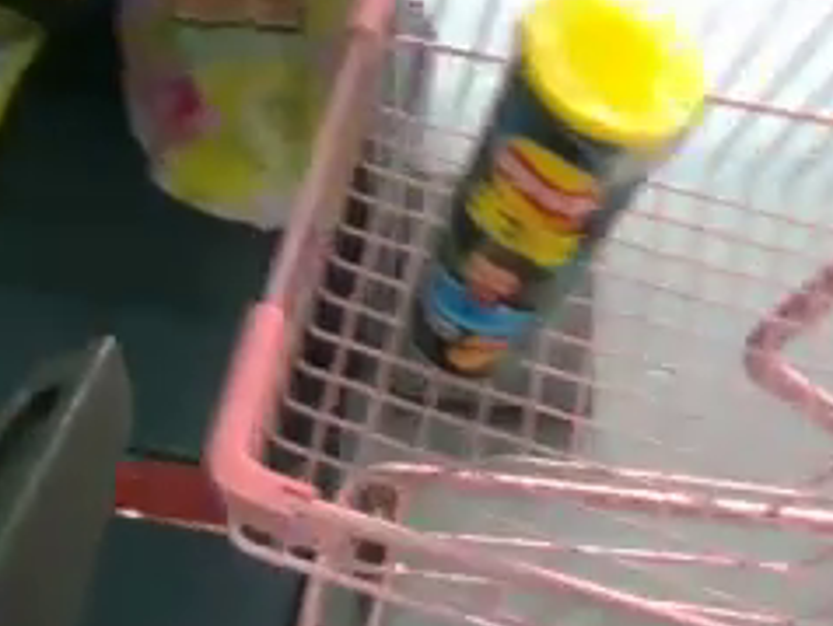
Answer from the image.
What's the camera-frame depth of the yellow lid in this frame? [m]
0.394 m

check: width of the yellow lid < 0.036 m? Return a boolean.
False

